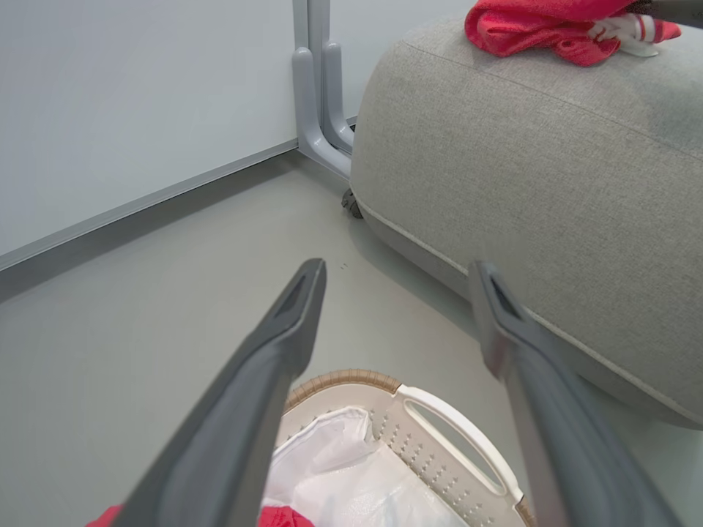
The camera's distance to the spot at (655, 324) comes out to 11.7 in.
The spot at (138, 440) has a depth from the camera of 15.6 in.
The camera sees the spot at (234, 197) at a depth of 26.6 in.
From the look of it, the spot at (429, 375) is 18.1 in from the camera.
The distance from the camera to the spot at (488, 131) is 12.9 in.
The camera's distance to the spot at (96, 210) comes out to 19.9 in.
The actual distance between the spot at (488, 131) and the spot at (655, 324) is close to 9.3 in.
